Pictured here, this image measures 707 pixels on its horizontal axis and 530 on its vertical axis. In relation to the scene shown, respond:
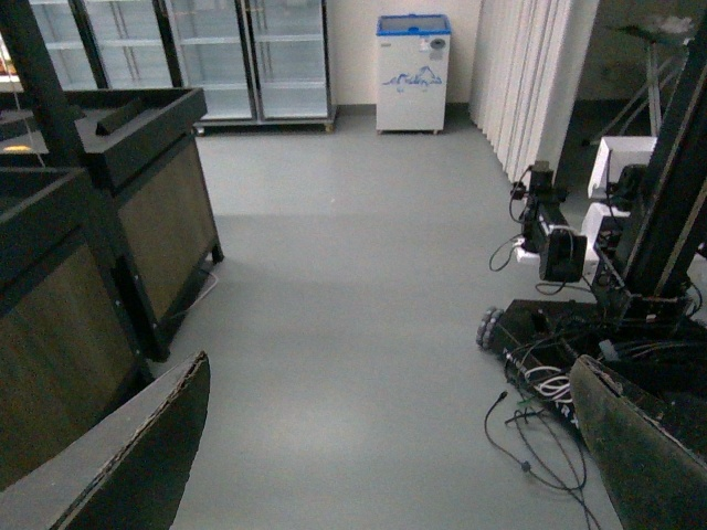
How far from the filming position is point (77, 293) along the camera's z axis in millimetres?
1003

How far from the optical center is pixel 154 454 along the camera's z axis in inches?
3.01

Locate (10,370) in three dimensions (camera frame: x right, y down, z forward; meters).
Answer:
(-0.647, 0.189, 0.820)

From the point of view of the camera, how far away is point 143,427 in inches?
2.88

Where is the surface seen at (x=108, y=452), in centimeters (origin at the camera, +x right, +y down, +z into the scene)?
(-3.8, 2.8, 6.8)

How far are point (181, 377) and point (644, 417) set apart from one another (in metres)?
0.09

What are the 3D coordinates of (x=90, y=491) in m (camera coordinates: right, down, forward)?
(-0.037, 0.031, 0.062)

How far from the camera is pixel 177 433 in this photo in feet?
0.27

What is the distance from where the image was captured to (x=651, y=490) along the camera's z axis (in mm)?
77

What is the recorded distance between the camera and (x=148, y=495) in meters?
0.08

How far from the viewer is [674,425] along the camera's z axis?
7.5 centimetres

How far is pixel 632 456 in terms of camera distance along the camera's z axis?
0.265ft

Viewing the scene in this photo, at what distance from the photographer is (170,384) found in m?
0.08
